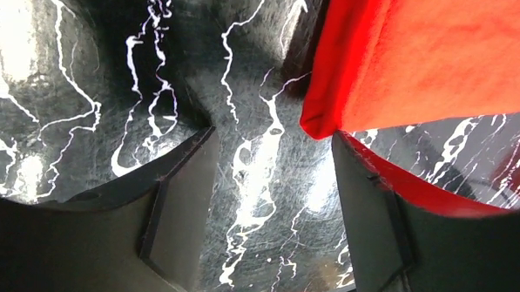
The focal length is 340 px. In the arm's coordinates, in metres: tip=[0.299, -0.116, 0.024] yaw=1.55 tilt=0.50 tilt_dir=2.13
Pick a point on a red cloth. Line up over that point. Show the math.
Red cloth: pixel (439, 31)
Where the gripper would land: (261, 119)
Error right in the image ~ 0.075 m
Error up in the image ~ 0.041 m
Image right, in the arm's axes = (cos(yaw), sin(yaw)) = (cos(1.55), sin(1.55)) = (0.021, 1.000)
Image up, in the arm's axes = (-sin(yaw), cos(yaw)) = (-1.000, 0.021)
Move = error right * image right + error up * image up = 0.075 * (0.021, 1.000) + 0.041 * (-1.000, 0.021) = (-0.039, 0.076) m
New position = tip + move = (0.299, -0.116) + (-0.039, 0.076) = (0.260, -0.040) m
Distance to move = sqrt((-0.039)**2 + 0.076**2) = 0.085 m
Already lined up (within 0.02 m)? 0.085 >= 0.02, so no
